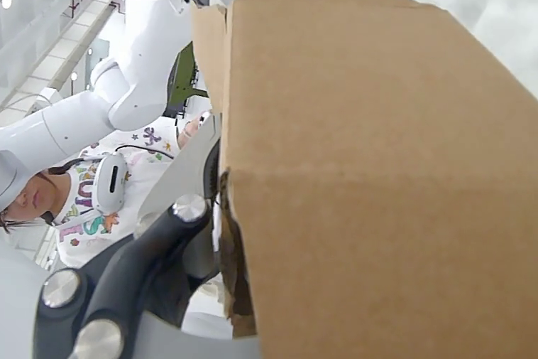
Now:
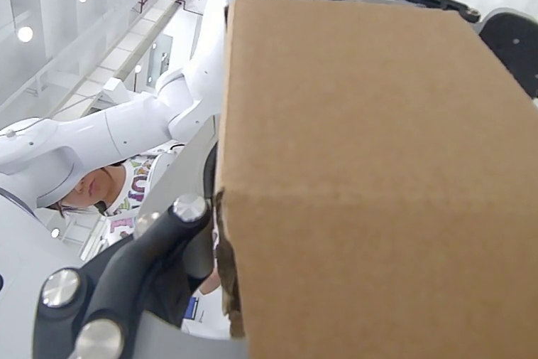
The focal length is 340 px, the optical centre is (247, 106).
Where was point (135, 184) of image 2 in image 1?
[82, 190]
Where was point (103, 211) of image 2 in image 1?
[50, 221]
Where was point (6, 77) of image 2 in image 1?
out of view
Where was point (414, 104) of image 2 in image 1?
moved
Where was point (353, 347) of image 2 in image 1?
moved
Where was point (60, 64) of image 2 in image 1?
out of view
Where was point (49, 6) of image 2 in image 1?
out of view
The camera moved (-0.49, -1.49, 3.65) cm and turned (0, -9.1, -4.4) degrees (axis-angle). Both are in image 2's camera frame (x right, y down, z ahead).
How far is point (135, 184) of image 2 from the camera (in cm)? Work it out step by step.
Match in image 1: (82, 190)
Lens distortion: small
Without the rotation = (82, 190) rotated by (0, 9.1, 4.4) degrees = (139, 175)
Shift in y = 175 - 184 = -9 px, too small to triangulate
Depth ~ 91.1 cm
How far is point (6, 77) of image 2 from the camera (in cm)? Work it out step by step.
Match in image 1: out of view, so can't triangulate
Depth ~ 478.2 cm
